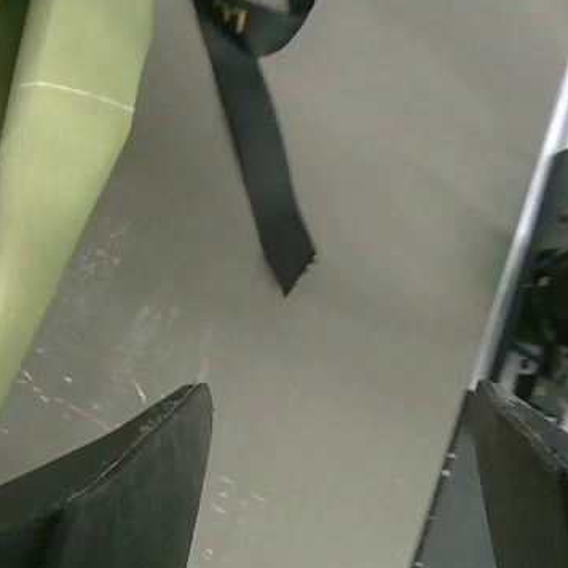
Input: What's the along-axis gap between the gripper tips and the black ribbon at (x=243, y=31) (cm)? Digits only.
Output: 21.3
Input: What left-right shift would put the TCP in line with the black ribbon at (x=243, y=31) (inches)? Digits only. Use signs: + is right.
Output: -1.8
